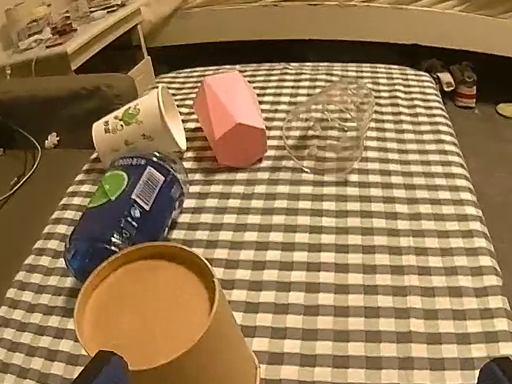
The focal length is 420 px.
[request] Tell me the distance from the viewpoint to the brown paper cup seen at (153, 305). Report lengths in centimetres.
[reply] 19.0
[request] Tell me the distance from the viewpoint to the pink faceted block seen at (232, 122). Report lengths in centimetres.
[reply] 35.7
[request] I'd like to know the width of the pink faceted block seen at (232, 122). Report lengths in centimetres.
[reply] 5.6
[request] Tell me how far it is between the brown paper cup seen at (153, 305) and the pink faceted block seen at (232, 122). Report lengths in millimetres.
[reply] 214
